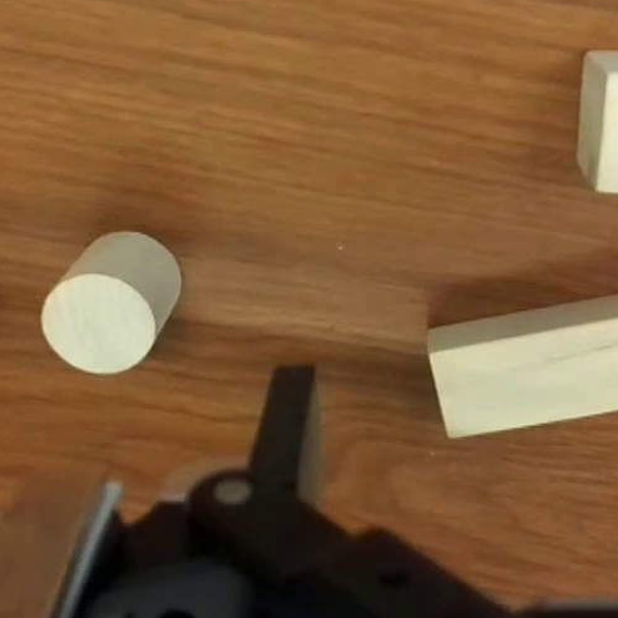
Prompt: What is the true length of the cylinder at (112, 300), not its size in pixels? Roughly is fine.
Response: ~40 mm.

Prompt: Before I pick it up, is the cylinder at (112, 300) wider than 52 mm? True or false?
Response: False.

Prompt: Depth of the cylinder at (112, 300) from the viewer? Roughly is fine.
Response: ~234 mm.

